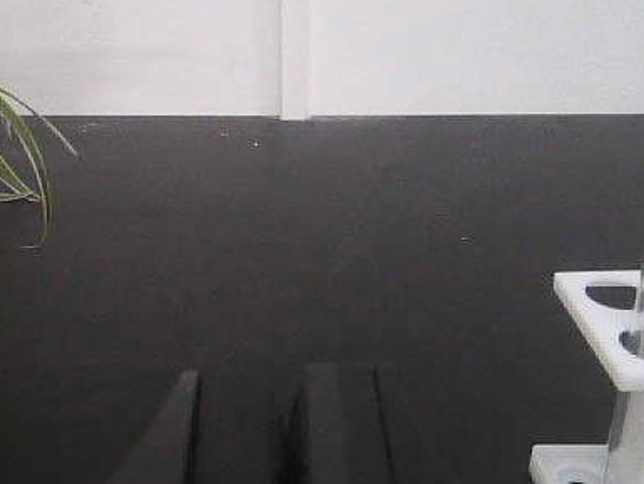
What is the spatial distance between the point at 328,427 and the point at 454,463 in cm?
28.7

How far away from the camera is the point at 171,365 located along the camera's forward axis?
429 mm

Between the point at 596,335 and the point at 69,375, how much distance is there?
260 mm

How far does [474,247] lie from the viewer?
565 millimetres

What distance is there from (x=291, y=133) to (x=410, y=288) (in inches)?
11.71

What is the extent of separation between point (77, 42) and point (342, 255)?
0.388 metres

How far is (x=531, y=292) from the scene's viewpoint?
1.678 ft

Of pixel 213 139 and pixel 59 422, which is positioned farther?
pixel 213 139

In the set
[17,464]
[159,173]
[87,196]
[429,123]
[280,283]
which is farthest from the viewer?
[429,123]

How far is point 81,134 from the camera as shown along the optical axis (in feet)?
2.452

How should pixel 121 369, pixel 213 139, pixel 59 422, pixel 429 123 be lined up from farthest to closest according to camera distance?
pixel 429 123, pixel 213 139, pixel 121 369, pixel 59 422

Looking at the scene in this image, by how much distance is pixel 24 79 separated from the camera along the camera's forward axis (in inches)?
30.89

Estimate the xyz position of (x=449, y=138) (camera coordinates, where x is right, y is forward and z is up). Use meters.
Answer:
(0.118, 0.765, 0.096)

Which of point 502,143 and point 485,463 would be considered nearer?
point 485,463

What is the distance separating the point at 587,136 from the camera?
2.547 ft

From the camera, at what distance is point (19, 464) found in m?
0.358

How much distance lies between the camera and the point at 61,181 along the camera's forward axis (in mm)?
649

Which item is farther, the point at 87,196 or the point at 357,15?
the point at 357,15

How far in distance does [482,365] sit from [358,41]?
44.2cm

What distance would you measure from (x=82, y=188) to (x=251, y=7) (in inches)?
9.97

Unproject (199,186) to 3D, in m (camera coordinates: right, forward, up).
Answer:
(-0.096, 0.647, 0.044)

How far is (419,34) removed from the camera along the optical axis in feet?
2.601

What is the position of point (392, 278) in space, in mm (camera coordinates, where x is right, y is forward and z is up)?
(45, 521, -23)
